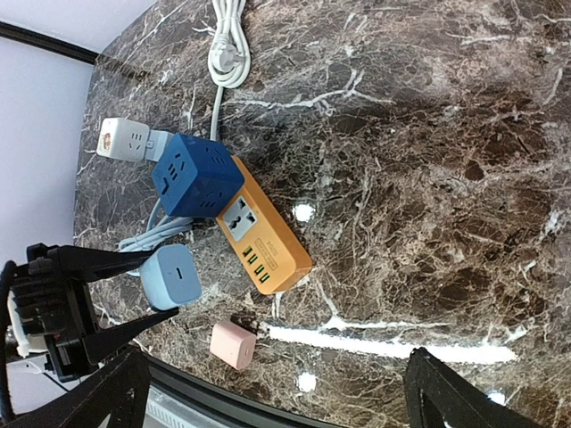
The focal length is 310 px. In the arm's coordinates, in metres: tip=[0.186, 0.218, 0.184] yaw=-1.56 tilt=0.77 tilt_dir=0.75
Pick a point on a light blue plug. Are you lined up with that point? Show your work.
Light blue plug: at (169, 276)
Spot straight below the gripper: (393, 292)
Gap right in the picture ≈ -0.116 m
Gap up in the picture ≈ 0.020 m
Picture right, in the arm's axes = (cos(yaw), sin(yaw)) = (cos(-1.56), sin(-1.56)) = (0.011, -1.000)
Picture up, in the arm's axes = (-sin(yaw), cos(yaw)) = (1.000, 0.011)
Move = gap right × picture right + gap up × picture up = -0.116 × (0.011, -1.000) + 0.020 × (1.000, 0.011) = (0.019, 0.116) m
New position = tip + move = (0.186, 0.218) + (0.019, 0.116) = (0.205, 0.334) m
Distance to move = √(0.019² + 0.116²) = 0.118 m
Lined up (within 0.02 m)? 0.118 ≥ 0.02, so no
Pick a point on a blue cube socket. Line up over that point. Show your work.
Blue cube socket: at (197, 177)
Spot straight below the gripper: (393, 292)
Gap right in the picture ≈ -0.136 m
Gap up in the picture ≈ 0.097 m
Picture right, in the arm's axes = (cos(yaw), sin(yaw)) = (cos(-1.56), sin(-1.56)) = (0.011, -1.000)
Picture up, in the arm's axes = (-sin(yaw), cos(yaw)) = (1.000, 0.011)
Move = gap right × picture right + gap up × picture up = -0.136 × (0.011, -1.000) + 0.097 × (1.000, 0.011) = (0.096, 0.137) m
New position = tip + move = (0.186, 0.218) + (0.096, 0.137) = (0.282, 0.355) m
Distance to move = √(0.096² + 0.137²) = 0.167 m
Lined up already (within 0.02 m)? 0.167 ≥ 0.02, so no
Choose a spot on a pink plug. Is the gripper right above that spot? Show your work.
Pink plug: at (233, 343)
Spot straight below the gripper: (393, 292)
Gap right in the picture ≈ -0.157 m
Gap up in the picture ≈ -0.063 m
Picture right, in the arm's axes = (cos(yaw), sin(yaw)) = (cos(-1.56), sin(-1.56)) = (0.011, -1.000)
Picture up, in the arm's axes = (-sin(yaw), cos(yaw)) = (1.000, 0.011)
Move = gap right × picture right + gap up × picture up = -0.157 × (0.011, -1.000) + (-0.063) × (1.000, 0.011) = (-0.065, 0.156) m
New position = tip + move = (0.186, 0.218) + (-0.065, 0.156) = (0.121, 0.374) m
Distance to move = √((-0.065)² + 0.156²) = 0.169 m
Lined up (within 0.02 m)? 0.169 ≥ 0.02, so no
